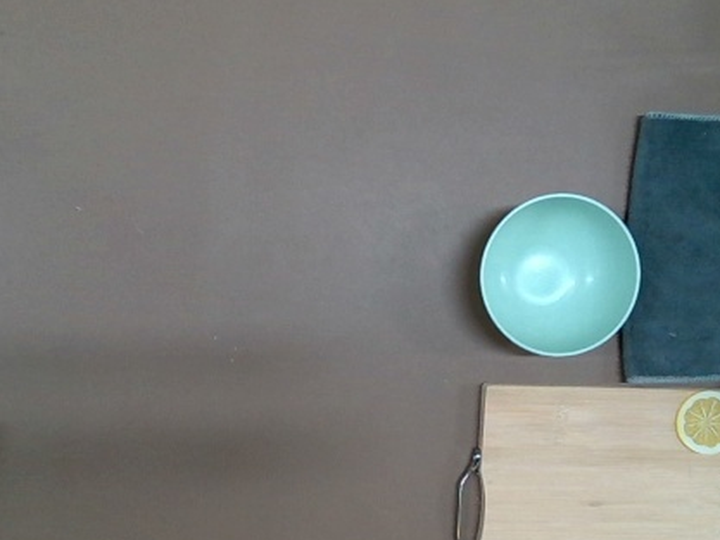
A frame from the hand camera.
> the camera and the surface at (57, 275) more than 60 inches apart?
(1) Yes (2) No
2
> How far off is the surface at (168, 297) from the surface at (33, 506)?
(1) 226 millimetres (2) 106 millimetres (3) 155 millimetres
1
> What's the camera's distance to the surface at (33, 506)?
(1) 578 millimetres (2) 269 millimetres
1
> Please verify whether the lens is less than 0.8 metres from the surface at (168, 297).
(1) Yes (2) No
1
